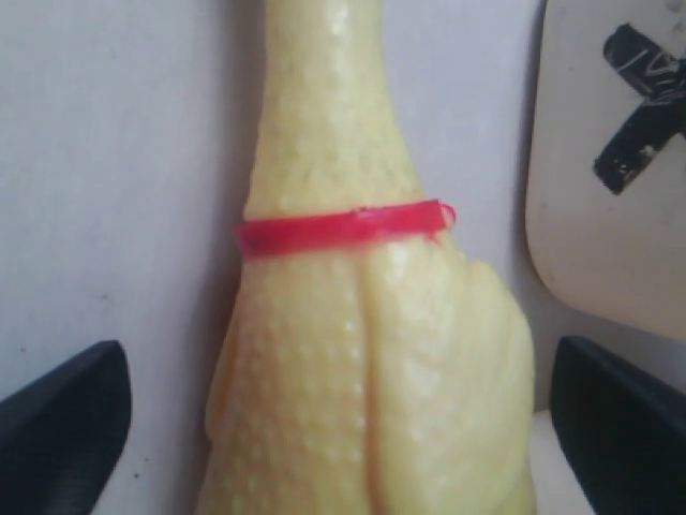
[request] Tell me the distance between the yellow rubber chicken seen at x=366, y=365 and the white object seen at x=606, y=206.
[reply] My estimate is 5.2 inches.
